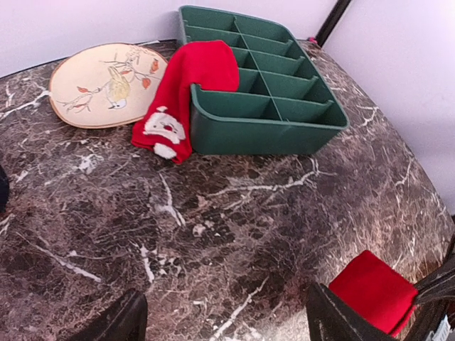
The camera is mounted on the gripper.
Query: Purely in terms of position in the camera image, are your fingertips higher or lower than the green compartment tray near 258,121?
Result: In the camera image, the fingertips appear lower than the green compartment tray near 258,121.
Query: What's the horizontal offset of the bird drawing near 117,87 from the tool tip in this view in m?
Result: About 0.159 m left.
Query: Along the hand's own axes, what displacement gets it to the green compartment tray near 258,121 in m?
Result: The move is 0.039 m right, 0.028 m up and 0.205 m forward.
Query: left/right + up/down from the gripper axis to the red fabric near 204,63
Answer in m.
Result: The sideways and vertical offset from the gripper's axis to the red fabric near 204,63 is 0.024 m left and 0.092 m up.
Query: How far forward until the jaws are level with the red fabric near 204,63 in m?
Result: Approximately 0.259 m.
